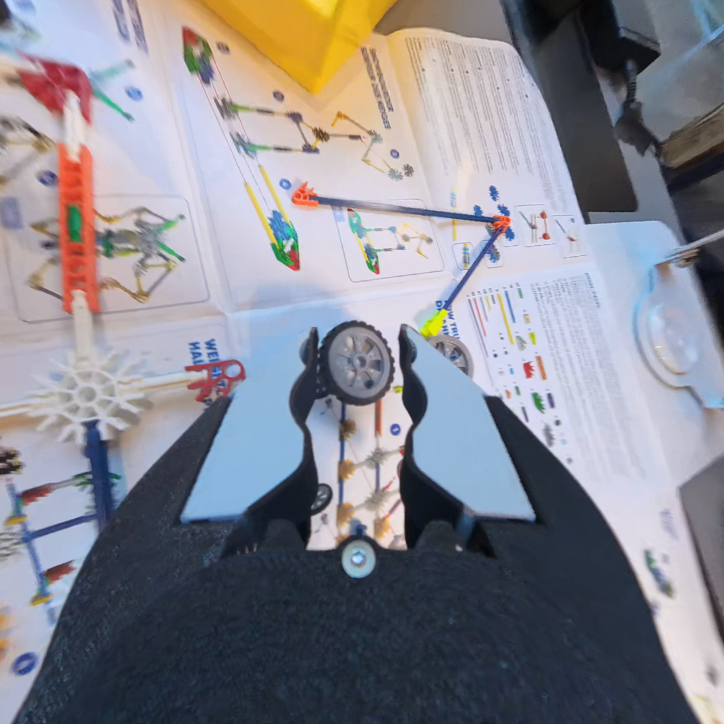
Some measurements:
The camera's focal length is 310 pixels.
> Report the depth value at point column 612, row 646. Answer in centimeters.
4.5 cm
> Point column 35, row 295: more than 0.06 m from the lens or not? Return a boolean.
true
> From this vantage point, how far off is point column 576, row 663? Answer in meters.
0.041 m
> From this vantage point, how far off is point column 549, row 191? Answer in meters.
0.251 m
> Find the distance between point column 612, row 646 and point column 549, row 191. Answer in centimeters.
29.9 cm
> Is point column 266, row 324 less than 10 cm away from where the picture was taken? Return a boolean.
false
